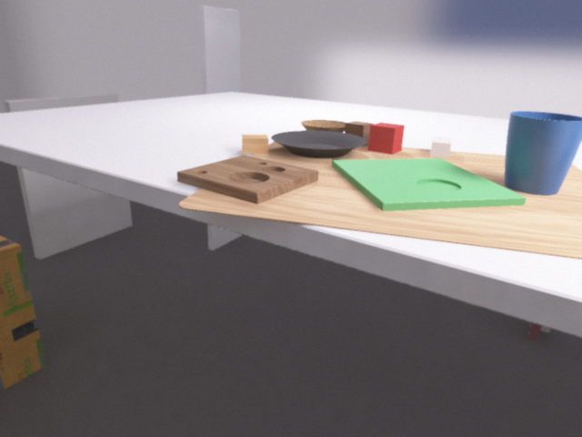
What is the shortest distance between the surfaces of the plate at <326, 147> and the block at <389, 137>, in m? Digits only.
0.009

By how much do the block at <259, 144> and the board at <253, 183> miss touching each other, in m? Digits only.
0.057

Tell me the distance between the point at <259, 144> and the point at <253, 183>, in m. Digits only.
0.186

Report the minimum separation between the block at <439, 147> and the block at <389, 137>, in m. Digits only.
0.043

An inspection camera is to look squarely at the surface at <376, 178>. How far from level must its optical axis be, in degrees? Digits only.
90

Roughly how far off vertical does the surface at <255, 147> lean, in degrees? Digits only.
0

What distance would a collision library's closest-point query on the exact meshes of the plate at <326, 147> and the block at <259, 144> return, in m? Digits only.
0.005

